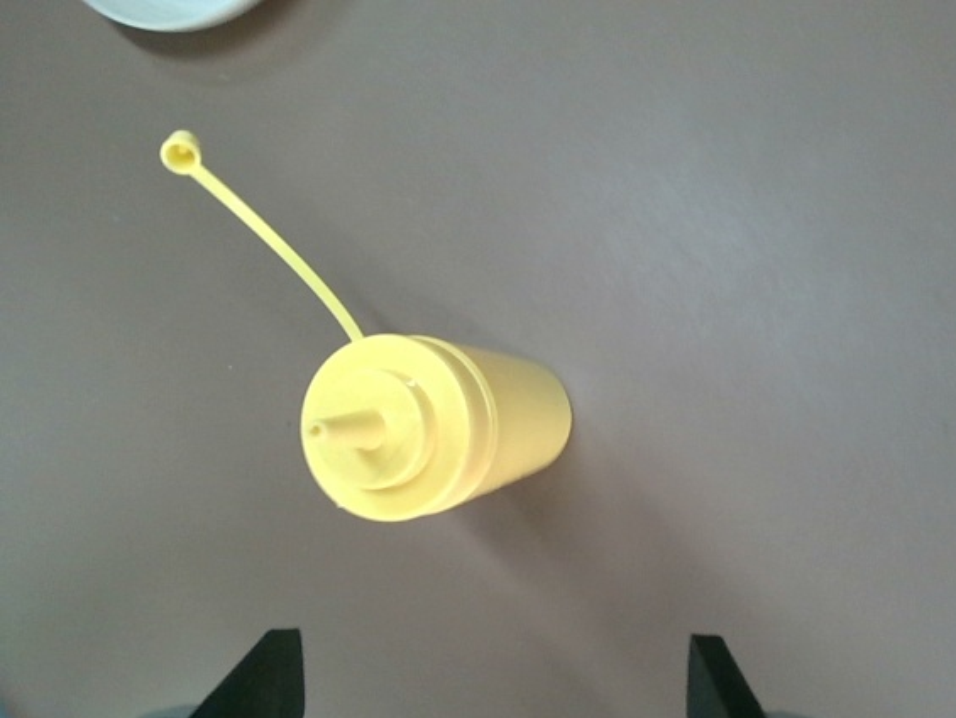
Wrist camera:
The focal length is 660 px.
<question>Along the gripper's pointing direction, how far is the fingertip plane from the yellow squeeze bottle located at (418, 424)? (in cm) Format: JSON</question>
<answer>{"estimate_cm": 3.9}</answer>
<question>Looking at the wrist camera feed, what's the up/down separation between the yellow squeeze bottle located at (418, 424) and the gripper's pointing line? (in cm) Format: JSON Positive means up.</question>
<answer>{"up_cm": 5.1}</answer>
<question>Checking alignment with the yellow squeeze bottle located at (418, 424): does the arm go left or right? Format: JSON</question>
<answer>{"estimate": "left"}</answer>
